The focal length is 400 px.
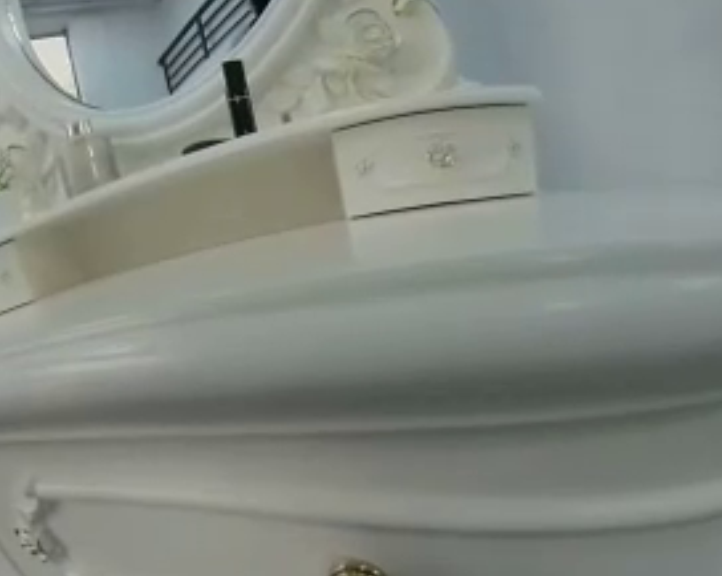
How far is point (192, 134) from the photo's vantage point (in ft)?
1.477

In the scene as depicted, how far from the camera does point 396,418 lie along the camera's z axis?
0.239 ft

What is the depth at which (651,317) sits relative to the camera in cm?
5.9

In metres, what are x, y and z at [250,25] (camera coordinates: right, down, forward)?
(-0.123, -0.321, 0.451)

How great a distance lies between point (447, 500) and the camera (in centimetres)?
9.0

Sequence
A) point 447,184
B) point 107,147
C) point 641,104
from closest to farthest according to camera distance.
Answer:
point 447,184, point 107,147, point 641,104

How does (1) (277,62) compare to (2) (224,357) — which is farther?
(1) (277,62)

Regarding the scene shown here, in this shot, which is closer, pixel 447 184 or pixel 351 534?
pixel 351 534

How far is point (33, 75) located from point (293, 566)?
27.12 inches

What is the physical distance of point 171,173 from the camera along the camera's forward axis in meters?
0.365

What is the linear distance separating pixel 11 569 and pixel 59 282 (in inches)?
15.05

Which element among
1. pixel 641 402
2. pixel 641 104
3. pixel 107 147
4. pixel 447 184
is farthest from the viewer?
pixel 641 104

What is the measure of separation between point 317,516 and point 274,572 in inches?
1.48

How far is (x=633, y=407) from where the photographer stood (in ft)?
0.213

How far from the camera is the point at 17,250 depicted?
0.383 meters

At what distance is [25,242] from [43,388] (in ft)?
1.437

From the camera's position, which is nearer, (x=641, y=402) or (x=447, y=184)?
(x=641, y=402)

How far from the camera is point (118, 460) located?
10.7cm

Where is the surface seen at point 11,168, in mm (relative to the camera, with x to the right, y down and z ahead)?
(-472, -195, 450)

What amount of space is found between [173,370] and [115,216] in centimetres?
41.2

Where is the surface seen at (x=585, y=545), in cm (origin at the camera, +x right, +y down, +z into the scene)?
(6.5, 6.7, 8.8)

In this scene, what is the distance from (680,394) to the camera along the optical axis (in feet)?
0.200

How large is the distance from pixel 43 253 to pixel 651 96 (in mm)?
802
